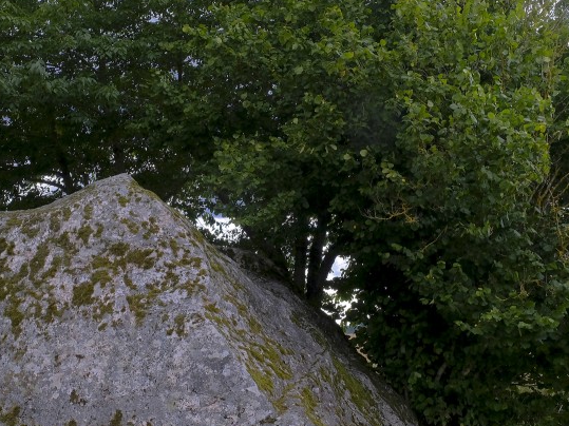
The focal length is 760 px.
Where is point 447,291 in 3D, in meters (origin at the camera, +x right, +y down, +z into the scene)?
(1.99, 0.97, 9.67)

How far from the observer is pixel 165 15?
48.2ft

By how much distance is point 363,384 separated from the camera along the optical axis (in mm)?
10395

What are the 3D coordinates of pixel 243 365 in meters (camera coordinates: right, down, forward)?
(-0.44, 1.62, 8.10)

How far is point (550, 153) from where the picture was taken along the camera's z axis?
1093 centimetres

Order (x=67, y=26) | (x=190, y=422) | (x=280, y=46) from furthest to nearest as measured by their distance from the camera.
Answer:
(x=67, y=26), (x=280, y=46), (x=190, y=422)

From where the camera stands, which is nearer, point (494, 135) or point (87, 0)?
point (494, 135)

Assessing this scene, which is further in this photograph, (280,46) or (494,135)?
(280,46)

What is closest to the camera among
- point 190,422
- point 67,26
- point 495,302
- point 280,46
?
point 190,422

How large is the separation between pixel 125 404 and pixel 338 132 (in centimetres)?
480

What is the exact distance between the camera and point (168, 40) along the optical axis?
14.2 metres

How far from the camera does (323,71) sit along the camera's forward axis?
10.7 m

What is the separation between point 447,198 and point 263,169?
2.79 meters

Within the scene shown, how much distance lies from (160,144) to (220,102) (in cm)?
211

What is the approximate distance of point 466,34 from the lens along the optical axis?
32.2 feet

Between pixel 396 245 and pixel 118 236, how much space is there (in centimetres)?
348

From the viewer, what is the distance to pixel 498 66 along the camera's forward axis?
10166mm

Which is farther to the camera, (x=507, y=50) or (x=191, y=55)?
(x=191, y=55)

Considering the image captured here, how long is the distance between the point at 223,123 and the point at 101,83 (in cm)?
304

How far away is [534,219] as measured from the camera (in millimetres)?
9866

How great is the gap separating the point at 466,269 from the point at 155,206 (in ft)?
13.3

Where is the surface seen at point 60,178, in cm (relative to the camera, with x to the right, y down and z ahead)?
(-483, -74, 1610)

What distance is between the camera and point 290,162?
11274 mm
